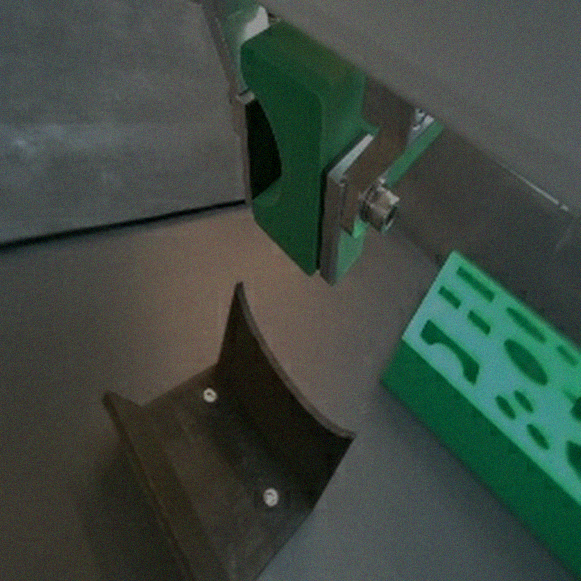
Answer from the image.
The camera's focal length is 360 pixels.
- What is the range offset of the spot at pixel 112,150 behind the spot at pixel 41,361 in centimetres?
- about 11.2 centimetres
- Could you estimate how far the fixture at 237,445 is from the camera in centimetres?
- about 26.8 centimetres
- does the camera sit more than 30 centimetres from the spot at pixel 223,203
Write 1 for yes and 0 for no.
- 1
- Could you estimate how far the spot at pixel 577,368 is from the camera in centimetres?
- about 43.0 centimetres
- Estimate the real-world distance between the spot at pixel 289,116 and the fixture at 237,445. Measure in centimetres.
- about 20.6 centimetres
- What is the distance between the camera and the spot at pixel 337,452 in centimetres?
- about 23.0 centimetres
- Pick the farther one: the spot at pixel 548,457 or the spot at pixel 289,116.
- the spot at pixel 548,457
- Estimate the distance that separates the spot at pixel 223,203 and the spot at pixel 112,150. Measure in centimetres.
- about 14.2 centimetres
